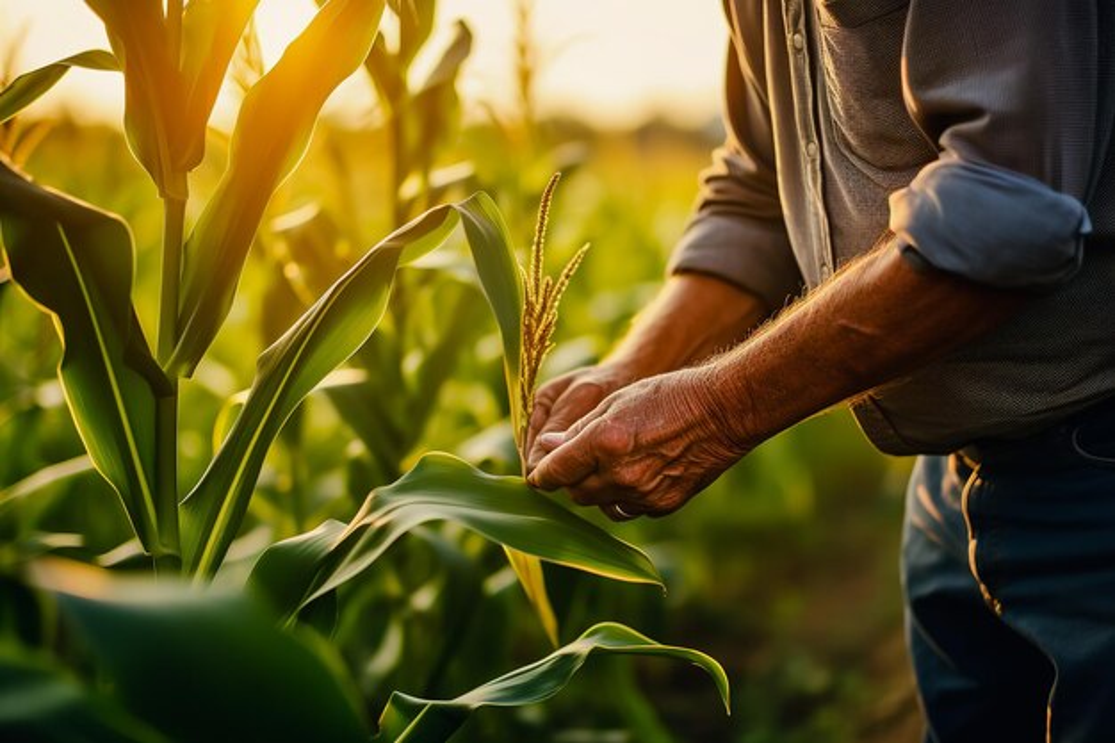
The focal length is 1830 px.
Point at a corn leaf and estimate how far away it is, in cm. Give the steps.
Pixel: (512, 339)
Edge pixels: (487, 200), (554, 642)
Span in pixels = √((554 − 487)² + (642 − 200)²) = 447 px
True span ≈ 33.0 cm
Distance from the camera = focal length × true span ÷ span in pixels = 1830 × 33.0 ÷ 447 = 135.1 cm
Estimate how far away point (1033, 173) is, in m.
1.209
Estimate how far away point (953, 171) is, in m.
1.209
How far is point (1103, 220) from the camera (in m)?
1.309
